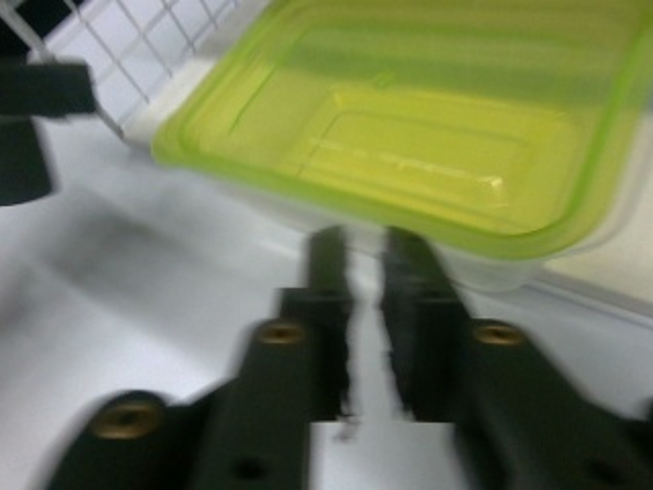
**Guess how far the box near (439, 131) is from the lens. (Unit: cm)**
About 20.0 centimetres.

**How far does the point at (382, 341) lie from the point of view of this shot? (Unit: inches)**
About 6.6 inches.

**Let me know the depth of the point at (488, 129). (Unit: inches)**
About 7.6 inches.

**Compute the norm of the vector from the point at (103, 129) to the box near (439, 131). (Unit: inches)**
About 9.2 inches.

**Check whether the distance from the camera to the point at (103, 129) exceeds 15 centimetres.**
Yes.

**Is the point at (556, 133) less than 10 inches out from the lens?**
Yes.

